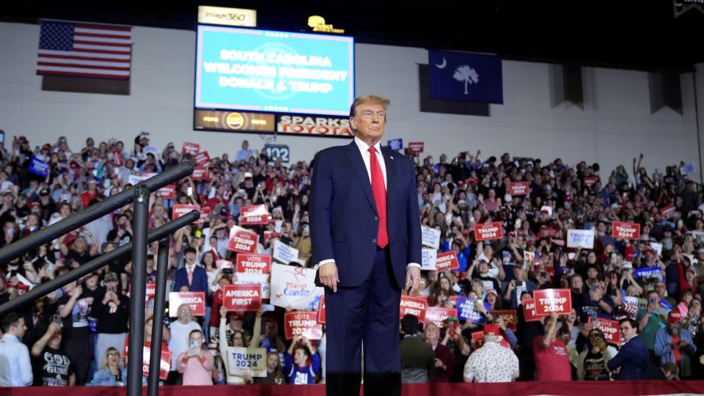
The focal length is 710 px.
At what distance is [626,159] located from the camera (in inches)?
707

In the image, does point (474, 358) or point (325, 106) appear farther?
point (325, 106)

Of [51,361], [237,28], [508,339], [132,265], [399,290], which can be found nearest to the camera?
[132,265]

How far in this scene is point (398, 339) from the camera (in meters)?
2.97

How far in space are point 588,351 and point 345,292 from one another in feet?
17.4

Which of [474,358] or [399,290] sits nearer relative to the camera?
[399,290]

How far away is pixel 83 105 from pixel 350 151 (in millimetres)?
13177

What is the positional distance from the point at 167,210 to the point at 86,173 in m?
1.99

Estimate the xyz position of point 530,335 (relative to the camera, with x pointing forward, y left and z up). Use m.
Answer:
(8.03, -2.03, -1.56)

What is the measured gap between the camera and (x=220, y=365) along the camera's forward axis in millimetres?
7117

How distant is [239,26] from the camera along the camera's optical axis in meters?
14.7

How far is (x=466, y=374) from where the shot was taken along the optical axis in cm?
661

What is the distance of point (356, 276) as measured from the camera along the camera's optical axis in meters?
2.89

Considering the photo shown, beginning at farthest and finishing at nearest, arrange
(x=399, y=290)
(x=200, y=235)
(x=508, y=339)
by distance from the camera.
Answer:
(x=200, y=235), (x=508, y=339), (x=399, y=290)

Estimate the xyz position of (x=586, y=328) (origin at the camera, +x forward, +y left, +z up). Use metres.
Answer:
(8.08, -2.68, -1.50)

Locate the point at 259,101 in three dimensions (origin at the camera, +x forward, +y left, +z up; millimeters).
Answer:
(14648, 1909, 2000)

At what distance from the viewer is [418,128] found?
16.8 metres

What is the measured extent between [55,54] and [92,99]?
114 centimetres

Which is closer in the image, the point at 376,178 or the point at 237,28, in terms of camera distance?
the point at 376,178

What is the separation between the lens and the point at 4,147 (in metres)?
13.1

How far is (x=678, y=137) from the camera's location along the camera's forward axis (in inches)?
728

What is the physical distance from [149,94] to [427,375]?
11.5m

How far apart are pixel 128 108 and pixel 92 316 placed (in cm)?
905
